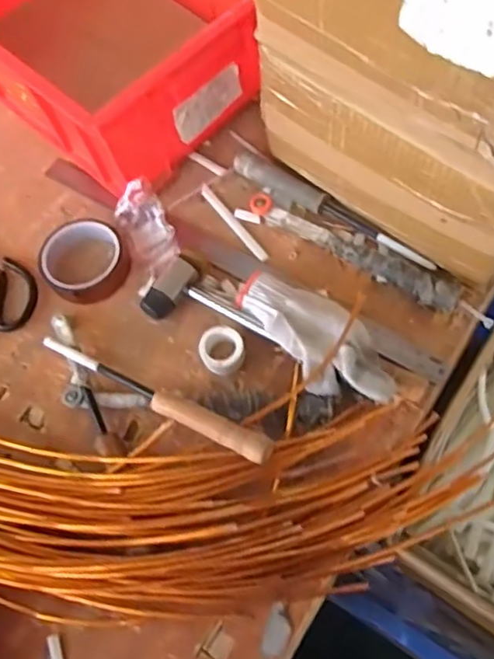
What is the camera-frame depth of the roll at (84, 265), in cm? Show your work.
Edges: (38, 260), (130, 260)
Real span parallel to the image plane ≈ 10.3 cm
Span in the image = 130 - 38 = 92 px
Focal length ≈ 590 px
Depth = focal length * real span / span in the image = 590 * 10.3 / 92 = 66.1 cm
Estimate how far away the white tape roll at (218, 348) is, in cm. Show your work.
Edges: (221, 325), (221, 376)
Real span parallel to the image plane ≈ 5.4 cm
Span in the image = 376 - 325 = 51 px
Depth = focal length * real span / span in the image = 590 * 5.4 / 51 = 62.5 cm
